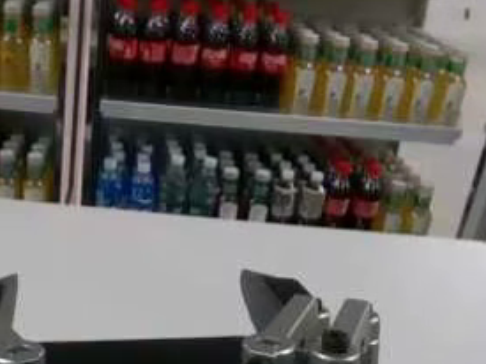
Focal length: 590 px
How far does the camera sit from the spot at [386, 110] in centimetres? Round it. Don't use digits. One hundred fifty-one centimetres
What is the Euclidean distance between the spot at [299, 147] and the spot at [13, 44] in centimetres? Round it. Don't use digits. Eighty-three centimetres
What is the distance between the spot at [386, 110] and the spot at [101, 181], measured point to point in centimetres? Round it. Don't use digits. Seventy-two centimetres
Give me the range from the camera to the spot at [253, 78]. Report lengths in centimetres. Round it. Don't use digits. One hundred forty-five centimetres
